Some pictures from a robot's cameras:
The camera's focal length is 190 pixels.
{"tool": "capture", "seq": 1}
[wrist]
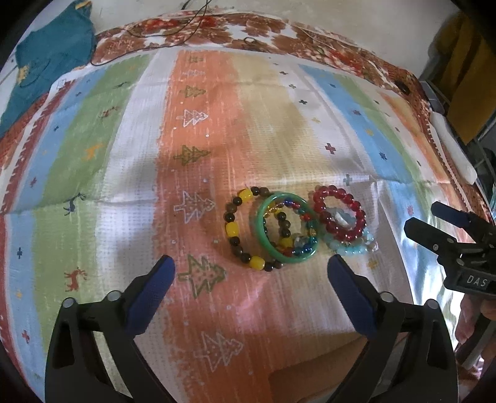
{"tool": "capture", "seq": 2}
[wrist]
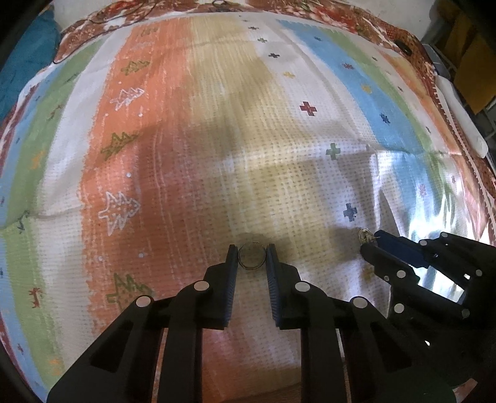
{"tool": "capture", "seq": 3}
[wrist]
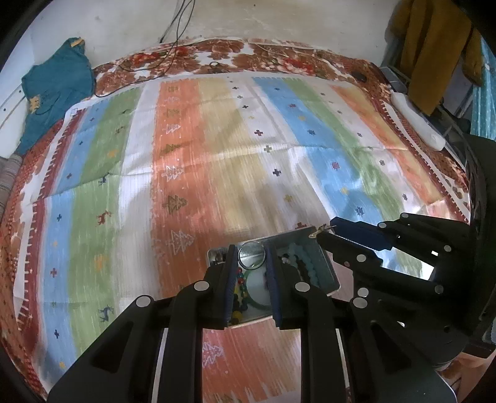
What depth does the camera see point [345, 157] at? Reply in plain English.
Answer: The depth of point [345, 157] is 40.6 centimetres.
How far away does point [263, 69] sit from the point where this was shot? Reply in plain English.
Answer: Along the camera's viewing axis, point [263, 69] is 62.8 centimetres out.
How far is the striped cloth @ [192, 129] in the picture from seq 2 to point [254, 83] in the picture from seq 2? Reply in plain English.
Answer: The striped cloth @ [192, 129] in the picture from seq 2 and point [254, 83] in the picture from seq 2 are 9.1 centimetres apart.
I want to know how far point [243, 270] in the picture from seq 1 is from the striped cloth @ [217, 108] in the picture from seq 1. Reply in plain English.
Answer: Taking depth into account, point [243, 270] in the picture from seq 1 and the striped cloth @ [217, 108] in the picture from seq 1 are 21.9 centimetres apart.
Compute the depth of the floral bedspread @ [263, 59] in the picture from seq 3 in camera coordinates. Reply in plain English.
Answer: From the look of it, the floral bedspread @ [263, 59] in the picture from seq 3 is 64.9 centimetres from the camera.
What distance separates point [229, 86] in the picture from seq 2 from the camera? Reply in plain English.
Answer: The z-distance from the camera to point [229, 86] in the picture from seq 2 is 17.2 centimetres.
